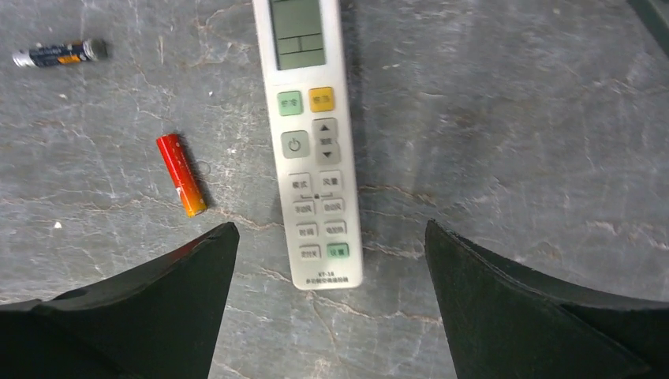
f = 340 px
would 35mm of forward travel leave the gripper short of the dark battery
(Y/N)

Y

Fingertips to the remote control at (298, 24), what's the distance? Use a full sentence.

The remote control is located 89mm from the end effector's fingertips.

Need the left-right offset of the dark battery wrt the fingertips. Use a full sentence.

The horizontal offset in the image from the tool tip to the dark battery is 117mm to the left.

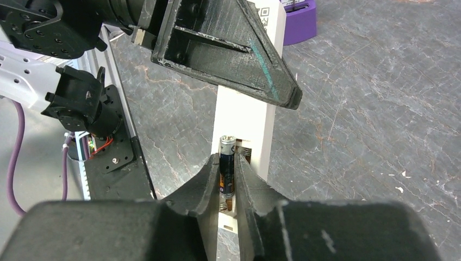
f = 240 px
Fingertips to the dark battery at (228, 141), what's the distance? Use a full sentence.

The dark battery is located 14mm from the end effector's fingertips.

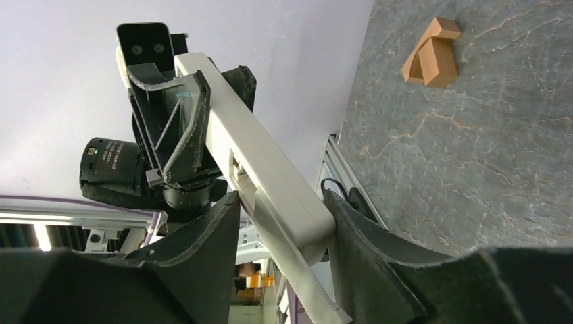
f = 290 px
Fingertips to the small wooden block at (436, 57), what's the distance? Use a full sentence.

The small wooden block at (436, 57) is located 273mm from the end effector's fingertips.

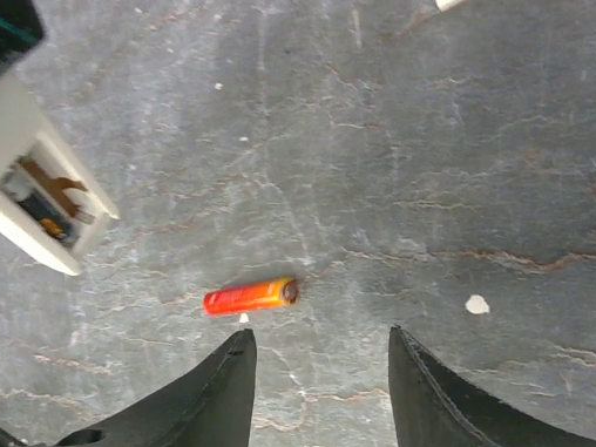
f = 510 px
Fingertips to the red-orange battery, what's the distance? Use a full sentence.

The red-orange battery is located 55mm from the end effector's fingertips.

